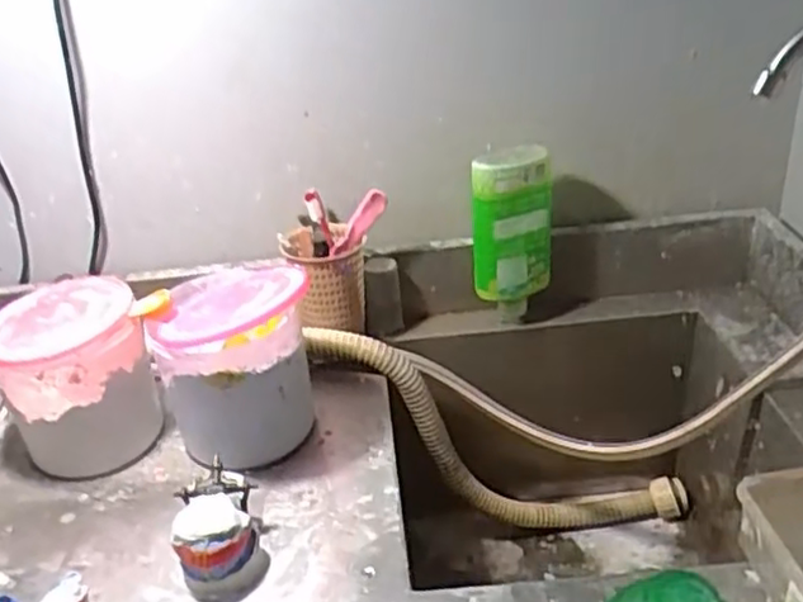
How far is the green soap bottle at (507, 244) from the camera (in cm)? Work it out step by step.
Endpoints: (510, 147), (514, 323)
Physical size ~ 21.3 cm
Size in the image = sqrt((514 - 510)**2 + (323 - 147)**2) = 176 px
Focal length ~ 820 px
Depth = focal length * physical size / size in the image = 820 * 21.3 / 176 = 99.2 cm
